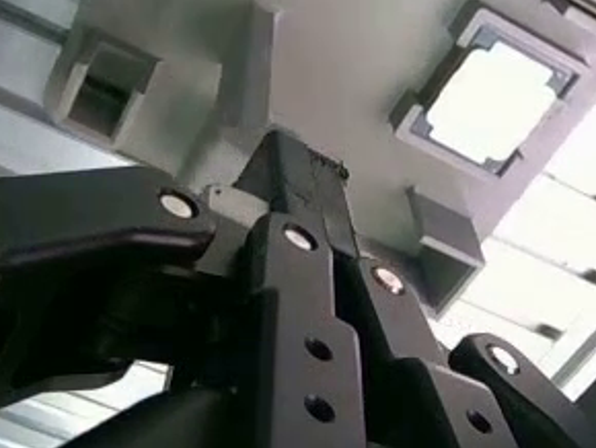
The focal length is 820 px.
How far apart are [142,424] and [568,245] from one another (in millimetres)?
366

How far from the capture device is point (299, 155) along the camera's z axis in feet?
0.546

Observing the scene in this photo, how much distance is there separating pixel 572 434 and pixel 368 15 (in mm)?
260

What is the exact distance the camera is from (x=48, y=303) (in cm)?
10.0

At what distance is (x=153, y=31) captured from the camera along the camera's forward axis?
1.134ft

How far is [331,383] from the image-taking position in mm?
92

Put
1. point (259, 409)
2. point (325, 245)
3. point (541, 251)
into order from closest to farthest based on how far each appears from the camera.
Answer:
point (259, 409), point (325, 245), point (541, 251)

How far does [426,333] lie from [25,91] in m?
0.290

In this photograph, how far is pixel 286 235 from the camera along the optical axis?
0.127m

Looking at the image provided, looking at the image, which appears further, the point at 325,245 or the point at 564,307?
the point at 564,307

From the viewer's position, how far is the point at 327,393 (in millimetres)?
90

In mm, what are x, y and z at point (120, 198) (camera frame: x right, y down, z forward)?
(-25, -4, 111)

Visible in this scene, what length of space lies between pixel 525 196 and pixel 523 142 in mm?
35

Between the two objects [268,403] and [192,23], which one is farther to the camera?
[192,23]

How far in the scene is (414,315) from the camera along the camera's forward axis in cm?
12.7

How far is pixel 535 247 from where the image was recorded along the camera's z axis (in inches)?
16.37

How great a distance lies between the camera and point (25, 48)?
35.3 cm

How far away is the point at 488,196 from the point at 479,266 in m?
0.042

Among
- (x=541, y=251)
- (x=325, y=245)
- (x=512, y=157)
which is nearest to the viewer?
(x=325, y=245)

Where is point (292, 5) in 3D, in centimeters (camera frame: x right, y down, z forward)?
(-0.2, -9.1, 34.1)

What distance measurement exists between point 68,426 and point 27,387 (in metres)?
0.396

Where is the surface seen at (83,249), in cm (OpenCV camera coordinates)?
(-2.6, 0.3, 9.8)

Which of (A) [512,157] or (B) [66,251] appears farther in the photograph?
(A) [512,157]
